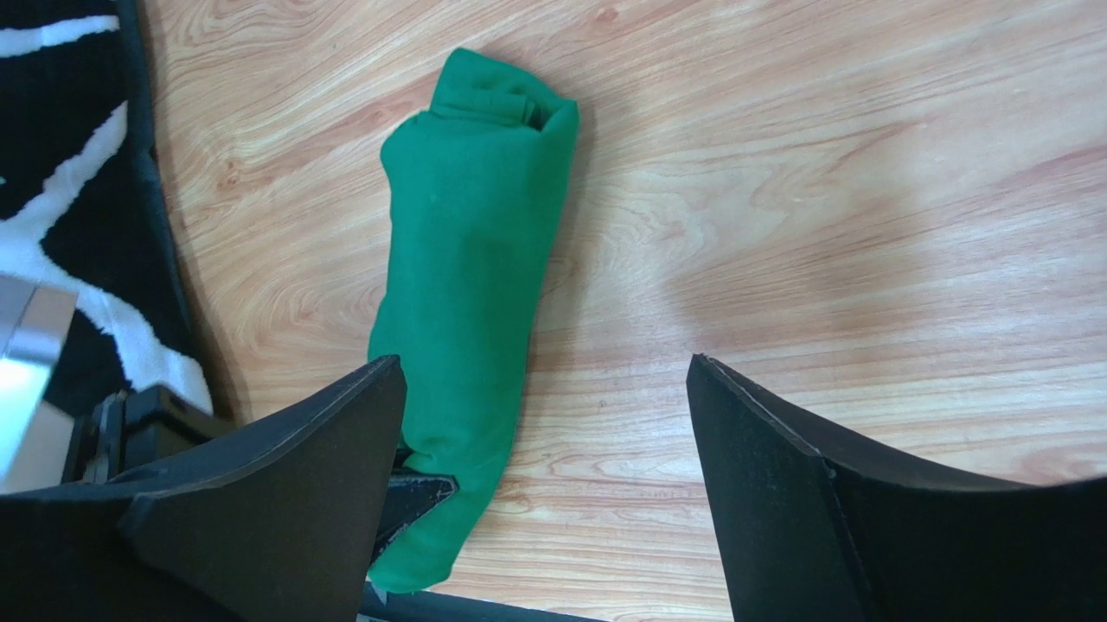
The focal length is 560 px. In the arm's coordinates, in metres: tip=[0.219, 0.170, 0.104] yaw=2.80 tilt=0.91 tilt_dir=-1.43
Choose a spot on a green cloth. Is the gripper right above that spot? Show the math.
Green cloth: at (478, 154)
Spot straight below the gripper: (663, 330)
Gap right in the picture: about -0.053 m
Gap up in the picture: about 0.068 m
Picture right, in the arm's axes = (cos(yaw), sin(yaw)) = (cos(2.80), sin(2.80)) = (-0.942, 0.335)
Picture up, in the arm's axes = (-sin(yaw), cos(yaw)) = (-0.335, -0.942)
Move = gap right * picture right + gap up * picture up = -0.053 * (-0.942, 0.335) + 0.068 * (-0.335, -0.942) = (0.027, -0.082) m
Goal = tip + move = (0.219, 0.170) + (0.027, -0.082) = (0.246, 0.088) m
Length of the move = sqrt(0.027^2 + (-0.082)^2) = 0.086 m
Lined up (within 0.02 m)? 0.086 >= 0.02, so no
